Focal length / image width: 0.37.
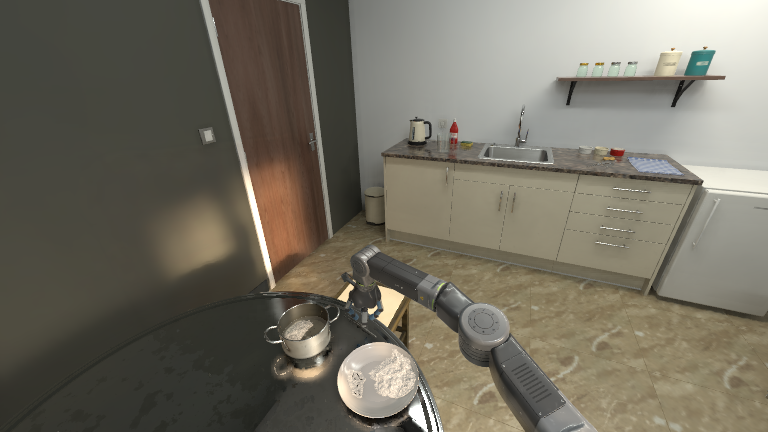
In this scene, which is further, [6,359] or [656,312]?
[656,312]

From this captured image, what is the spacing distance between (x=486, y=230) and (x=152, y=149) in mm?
2292

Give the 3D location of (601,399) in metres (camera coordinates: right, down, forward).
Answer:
(1.121, 0.946, 1.550)

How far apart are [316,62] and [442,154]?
50.71 inches

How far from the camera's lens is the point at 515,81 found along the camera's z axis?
8.153 feet

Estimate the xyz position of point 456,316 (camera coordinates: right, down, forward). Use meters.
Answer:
(0.155, 0.216, 0.645)

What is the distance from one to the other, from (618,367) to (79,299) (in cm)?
273.1

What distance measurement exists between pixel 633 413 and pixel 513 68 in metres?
2.390

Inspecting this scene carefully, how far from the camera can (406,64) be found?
109.35 inches

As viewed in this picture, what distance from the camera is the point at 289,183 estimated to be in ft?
7.935

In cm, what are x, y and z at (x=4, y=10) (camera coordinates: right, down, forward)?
(-126.7, -68.6, 100.4)

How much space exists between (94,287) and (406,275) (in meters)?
1.489

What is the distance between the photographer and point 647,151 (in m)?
2.324

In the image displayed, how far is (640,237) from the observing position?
6.801ft

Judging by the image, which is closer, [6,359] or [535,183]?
[6,359]

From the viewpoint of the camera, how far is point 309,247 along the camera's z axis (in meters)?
2.808

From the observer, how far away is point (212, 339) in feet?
3.365

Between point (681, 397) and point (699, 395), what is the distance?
0.100 meters

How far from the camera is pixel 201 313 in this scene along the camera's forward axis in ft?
3.733

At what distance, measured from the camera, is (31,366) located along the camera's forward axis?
120.1 cm

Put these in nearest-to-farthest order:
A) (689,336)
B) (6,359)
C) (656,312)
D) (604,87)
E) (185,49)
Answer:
(6,359) < (185,49) < (689,336) < (656,312) < (604,87)

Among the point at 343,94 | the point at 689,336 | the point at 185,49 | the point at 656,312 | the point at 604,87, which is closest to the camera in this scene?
the point at 185,49
